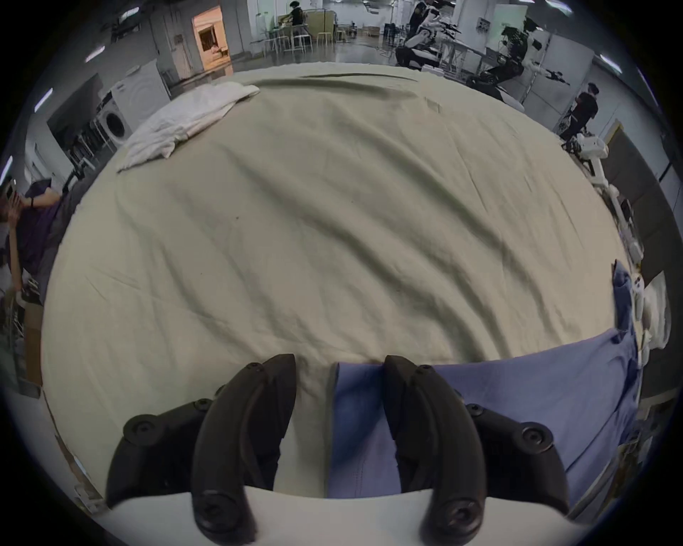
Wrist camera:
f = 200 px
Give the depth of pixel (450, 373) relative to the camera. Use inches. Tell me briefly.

Depth: 3.9 inches.

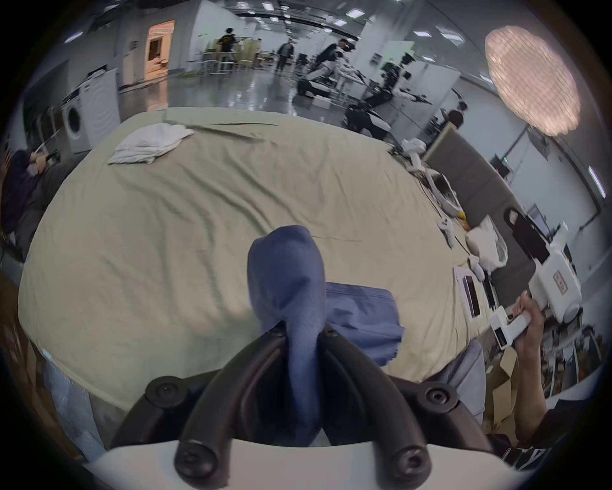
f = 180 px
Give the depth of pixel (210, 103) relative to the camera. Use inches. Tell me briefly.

Depth: 70.7 inches.

